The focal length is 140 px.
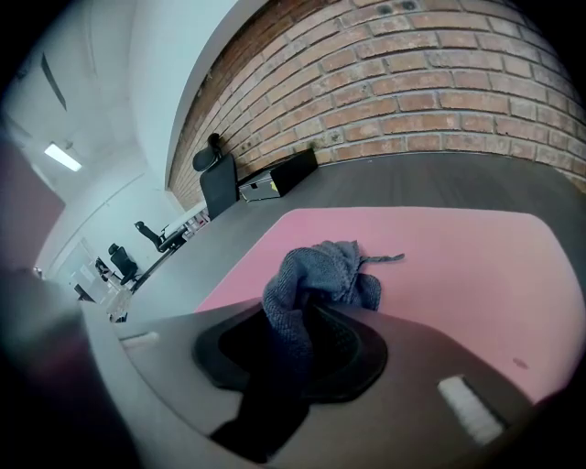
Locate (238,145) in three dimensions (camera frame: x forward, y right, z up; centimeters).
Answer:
(69.0, -29.9, 47.3)

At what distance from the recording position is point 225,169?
69.7 centimetres

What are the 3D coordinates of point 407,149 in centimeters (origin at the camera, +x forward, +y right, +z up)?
(31.0, 35.1, 23.8)

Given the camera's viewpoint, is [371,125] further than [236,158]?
No

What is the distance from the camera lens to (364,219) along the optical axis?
0.579ft

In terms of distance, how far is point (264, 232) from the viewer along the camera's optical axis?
265mm

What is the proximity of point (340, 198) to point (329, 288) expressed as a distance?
0.647 ft

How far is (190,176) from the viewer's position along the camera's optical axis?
1.42 m

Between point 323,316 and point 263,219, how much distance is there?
0.26 meters

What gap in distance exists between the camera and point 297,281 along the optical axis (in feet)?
0.32

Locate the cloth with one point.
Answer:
[323,272]

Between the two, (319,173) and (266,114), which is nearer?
(319,173)

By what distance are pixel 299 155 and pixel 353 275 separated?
438mm

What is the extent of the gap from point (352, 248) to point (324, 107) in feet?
1.61

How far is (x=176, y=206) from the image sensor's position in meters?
3.16

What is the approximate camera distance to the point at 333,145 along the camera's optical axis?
17.35 inches

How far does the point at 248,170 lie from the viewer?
78.6cm

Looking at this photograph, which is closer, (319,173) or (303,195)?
(303,195)
